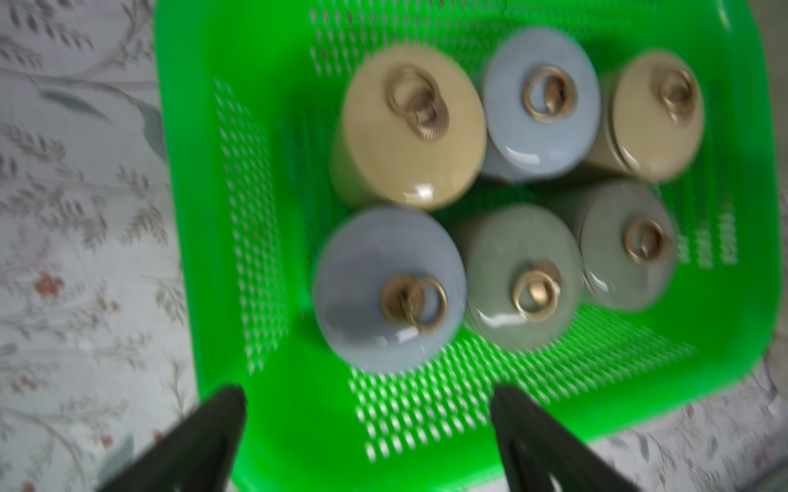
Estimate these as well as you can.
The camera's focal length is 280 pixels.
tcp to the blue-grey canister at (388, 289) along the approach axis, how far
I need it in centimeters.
4.0 centimetres

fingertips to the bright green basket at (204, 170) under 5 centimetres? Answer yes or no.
no

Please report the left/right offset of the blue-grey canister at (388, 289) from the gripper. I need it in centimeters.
0.6 centimetres right

